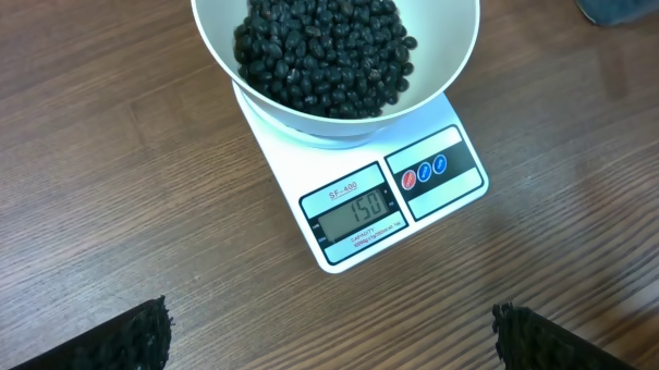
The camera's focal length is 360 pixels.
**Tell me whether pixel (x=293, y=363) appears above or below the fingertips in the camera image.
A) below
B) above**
A) below

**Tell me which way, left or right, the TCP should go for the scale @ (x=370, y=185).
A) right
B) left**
A) right

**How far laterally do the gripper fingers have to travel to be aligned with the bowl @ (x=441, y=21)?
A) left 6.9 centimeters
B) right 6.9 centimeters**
B) right 6.9 centimeters

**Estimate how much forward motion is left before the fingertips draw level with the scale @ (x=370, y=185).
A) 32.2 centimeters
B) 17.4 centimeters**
B) 17.4 centimeters

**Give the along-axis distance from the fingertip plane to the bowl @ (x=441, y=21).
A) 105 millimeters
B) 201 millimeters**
B) 201 millimeters

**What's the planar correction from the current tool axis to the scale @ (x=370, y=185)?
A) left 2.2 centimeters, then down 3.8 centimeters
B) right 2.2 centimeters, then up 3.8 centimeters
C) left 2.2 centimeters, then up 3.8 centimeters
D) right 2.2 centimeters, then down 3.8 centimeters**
D) right 2.2 centimeters, then down 3.8 centimeters

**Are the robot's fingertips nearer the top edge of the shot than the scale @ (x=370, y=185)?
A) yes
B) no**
B) no

